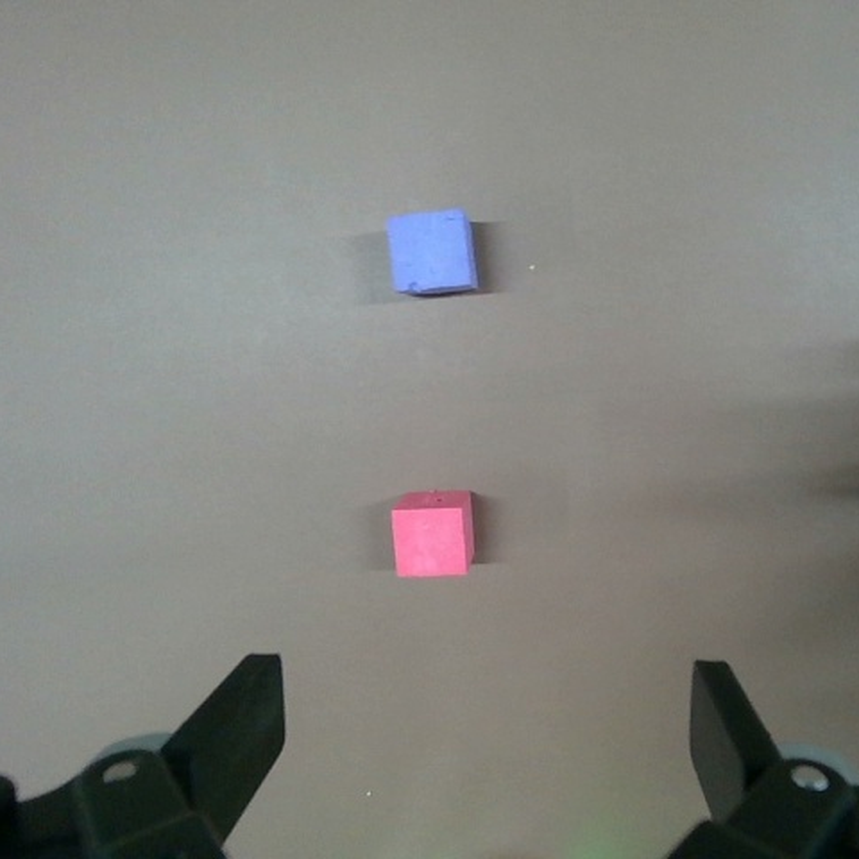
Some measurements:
Query: Horizontally speaking, is the red-pink at (x=432, y=534) right of the tool tip? (yes/no)
Result: No
Query: Horizontally speaking, is the purple-blue at (x=432, y=251) right of the tool tip? (yes/no)
Result: No
